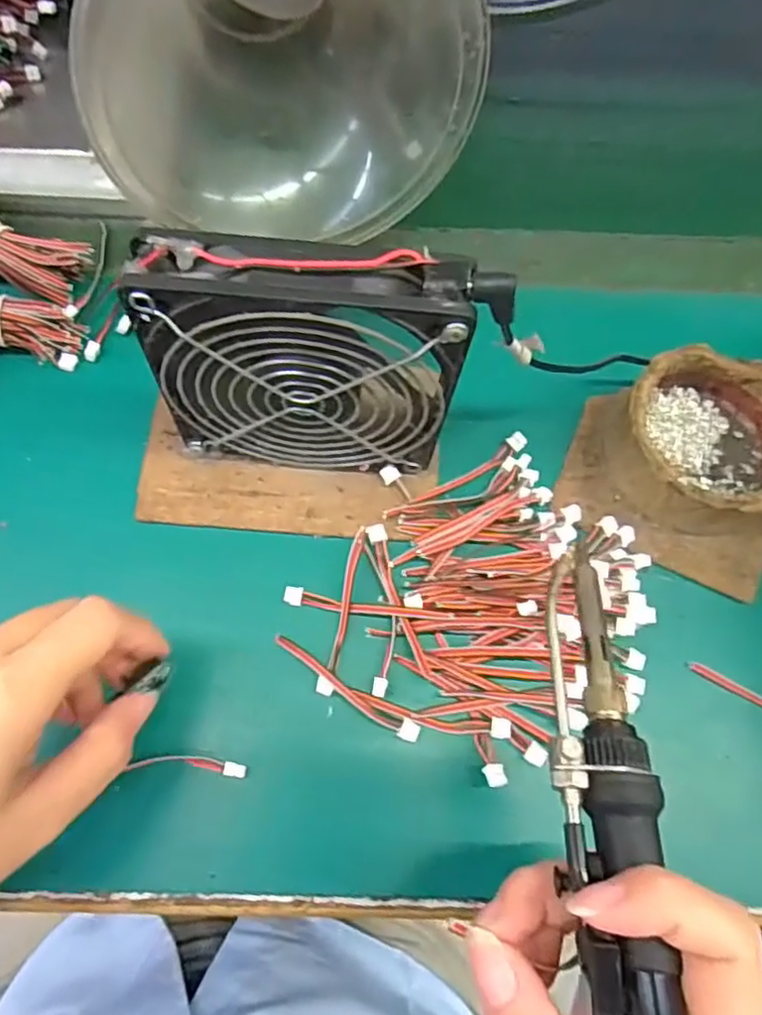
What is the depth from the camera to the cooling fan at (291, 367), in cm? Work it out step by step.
Edge pixels: (117, 290), (512, 322)
True span parallel to the image plane ≈ 16.2 cm
Span in the image = sqrt((512 - 117)^2 + (322 - 290)^2) = 396 px
Focal length ≈ 640 px
Distance = focal length * true span / span in the image = 640 * 16.2 / 396 = 26.2 cm
